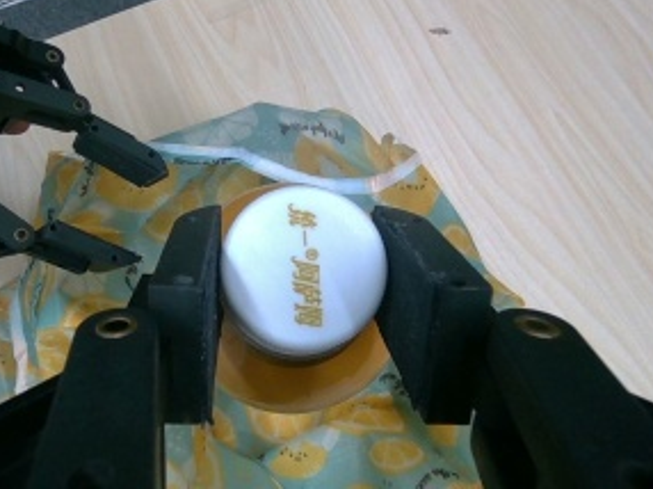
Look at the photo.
Input: The white cap and the cloth: which of them is farther from the lens? Answer in a sentence.
Output: It's the cloth.
Input: How wide is the white cap, so I know how far to open the claw? I need it in mm. A rough figure will do. Answer in a sentence.
Output: I'd put it at 30 millimeters.
